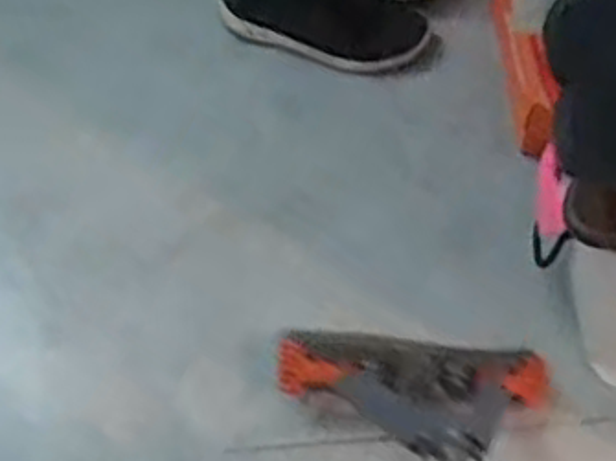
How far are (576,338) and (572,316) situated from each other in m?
0.024

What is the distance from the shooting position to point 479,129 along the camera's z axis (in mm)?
1280

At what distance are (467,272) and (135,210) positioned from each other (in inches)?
14.95

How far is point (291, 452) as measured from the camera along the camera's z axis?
3.603 ft

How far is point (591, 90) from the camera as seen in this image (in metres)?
0.939

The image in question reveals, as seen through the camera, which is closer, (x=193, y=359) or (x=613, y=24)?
(x=613, y=24)

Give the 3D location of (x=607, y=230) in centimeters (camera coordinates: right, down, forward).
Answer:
(26.8, 0.0, 95.5)

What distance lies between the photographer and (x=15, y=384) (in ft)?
3.679

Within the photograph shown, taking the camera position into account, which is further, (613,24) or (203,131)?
(203,131)

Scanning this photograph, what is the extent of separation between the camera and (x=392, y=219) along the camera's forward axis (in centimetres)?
124.2

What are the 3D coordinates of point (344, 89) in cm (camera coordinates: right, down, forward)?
(4.4, -17.1, 130.0)

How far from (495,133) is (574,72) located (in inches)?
13.16

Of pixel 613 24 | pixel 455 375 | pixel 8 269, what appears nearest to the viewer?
pixel 613 24

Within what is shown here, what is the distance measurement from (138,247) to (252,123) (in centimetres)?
20.0

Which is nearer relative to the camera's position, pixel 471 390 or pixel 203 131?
pixel 471 390

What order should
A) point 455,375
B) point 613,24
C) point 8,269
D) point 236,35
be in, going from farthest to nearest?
point 236,35
point 8,269
point 455,375
point 613,24

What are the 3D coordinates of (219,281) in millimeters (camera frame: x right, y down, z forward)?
(-96, 56, 1196)

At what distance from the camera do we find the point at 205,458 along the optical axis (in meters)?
1.103

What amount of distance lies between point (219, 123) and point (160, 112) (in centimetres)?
7.2

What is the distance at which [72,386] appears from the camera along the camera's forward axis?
3.675 ft

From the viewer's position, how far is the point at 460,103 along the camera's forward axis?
1.291 metres

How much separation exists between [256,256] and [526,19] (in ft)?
1.323

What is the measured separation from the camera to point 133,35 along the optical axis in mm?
1326
